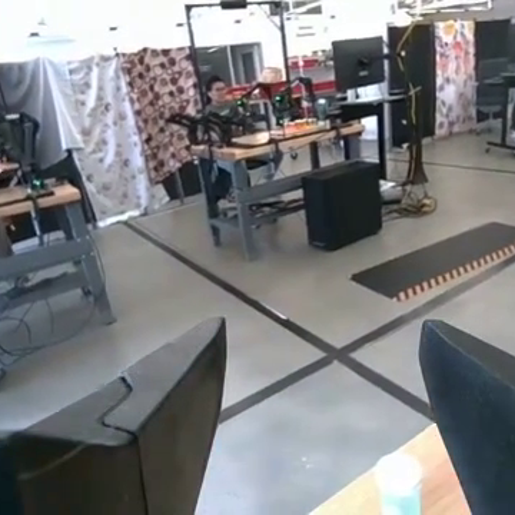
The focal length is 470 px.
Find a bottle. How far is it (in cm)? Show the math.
Pixel: (396, 471)
Opposite edges: (378, 483), (419, 483)
Apparent span = 419 − 378 = 41 px
Real span ≈ 2.4 cm
Distance = focal length × real span ÷ apparent span = 470 × 2.4 ÷ 41 = 27.5 cm
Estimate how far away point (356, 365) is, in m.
2.116
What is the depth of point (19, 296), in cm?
283.0
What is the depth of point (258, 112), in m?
3.747
